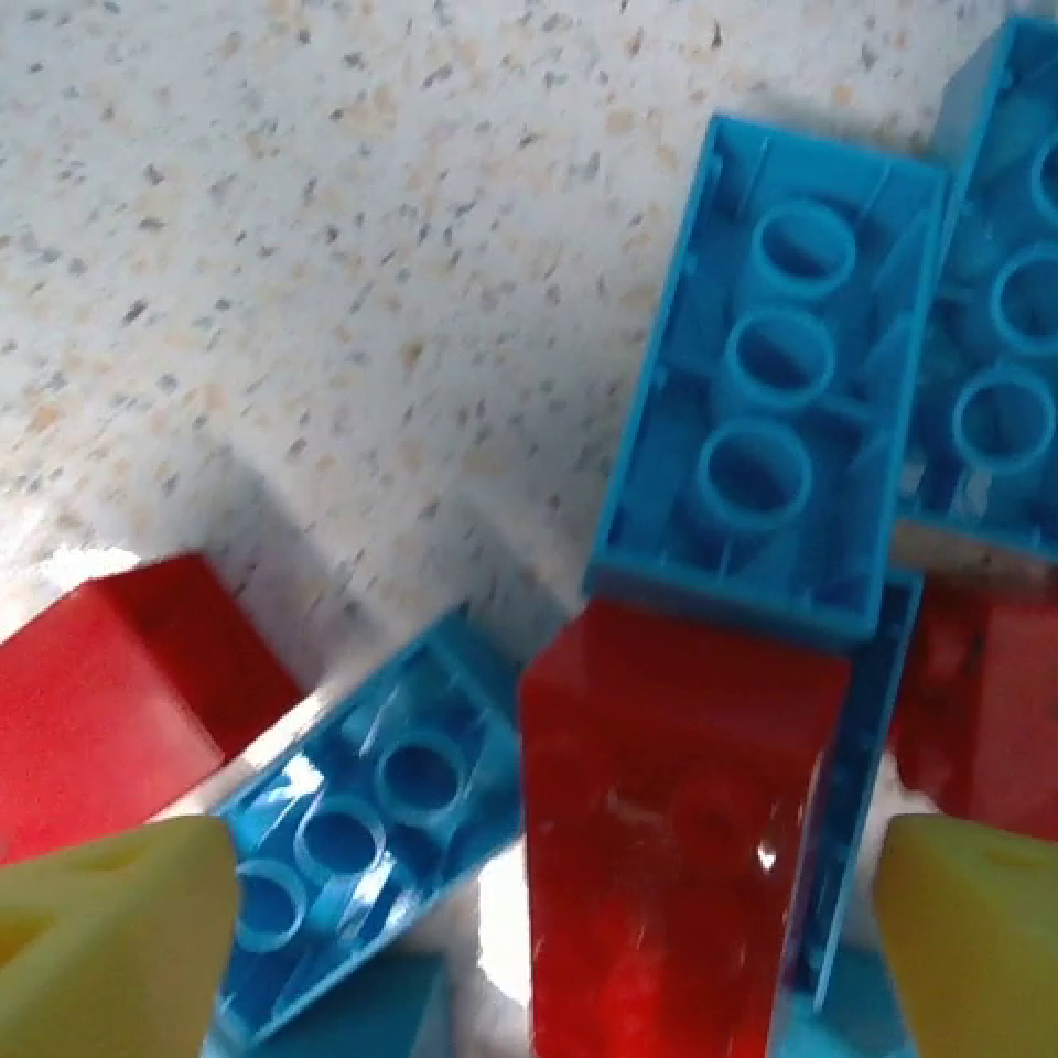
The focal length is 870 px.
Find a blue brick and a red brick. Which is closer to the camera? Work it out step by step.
Blue brick: at (362, 827), depth ≈ 12.6 cm
Red brick: at (682, 816), depth ≈ 8.8 cm
Depths: 8.8 < 12.6
Closer to the camera: red brick
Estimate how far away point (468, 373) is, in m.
0.138
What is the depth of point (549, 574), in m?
0.141
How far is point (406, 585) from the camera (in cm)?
14.3
